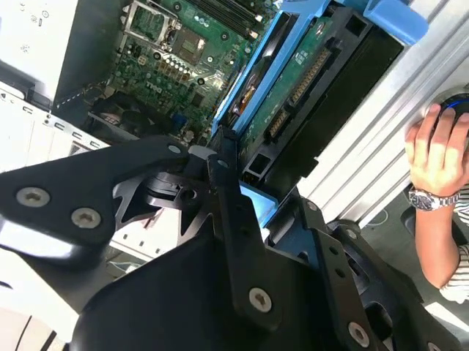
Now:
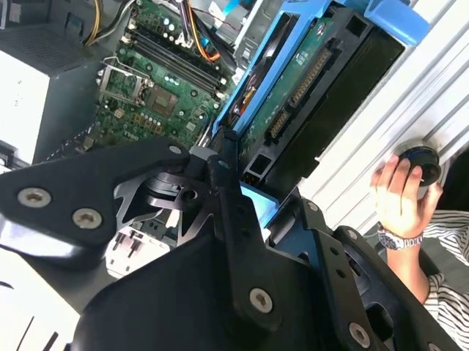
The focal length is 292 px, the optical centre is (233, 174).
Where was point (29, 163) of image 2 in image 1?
[51, 101]
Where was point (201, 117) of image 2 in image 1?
[231, 62]
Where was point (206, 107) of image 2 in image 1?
[237, 51]
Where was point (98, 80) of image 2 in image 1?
[123, 17]
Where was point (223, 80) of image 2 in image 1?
[258, 17]
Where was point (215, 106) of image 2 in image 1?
[247, 50]
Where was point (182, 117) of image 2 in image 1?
[210, 64]
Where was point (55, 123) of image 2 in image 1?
[79, 57]
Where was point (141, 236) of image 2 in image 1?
hidden
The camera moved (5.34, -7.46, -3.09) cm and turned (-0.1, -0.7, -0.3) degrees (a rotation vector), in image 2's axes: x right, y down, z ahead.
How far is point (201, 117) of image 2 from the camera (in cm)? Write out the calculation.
In image 1: (231, 62)
Lens distortion: small
Without the rotation = (231, 62) rotated by (0.1, 0.7, 0.3) degrees = (235, 61)
Parallax in y = 61 - 117 = -56 px
Pixels from centre = 61 - 174 = -113 px
Depth = (focal length * move down - pixels from centre * move ahead) / parallax = (292 * (-7.46) - (-113) * (-3.09)) / (-56) = (-2178.32 - 349.17) / (-56) = -2527.49 / (-56) = 45.1 cm
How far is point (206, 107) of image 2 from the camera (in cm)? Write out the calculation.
In image 1: (237, 51)
Lens distortion: small
Without the rotation = (237, 51) rotated by (0.1, 0.7, 0.3) degrees = (241, 50)
Parallax in y = 50 - 107 = -57 px
Pixels from centre = 50 - 174 = -124 px
Depth = (focal length * move down - pixels from centre * move ahead) / parallax = (292 * (-7.46) - (-124) * (-3.09)) / (-57) = (-2178.32 - 383.16) / (-57) = -2561.48 / (-57) = 44.9 cm
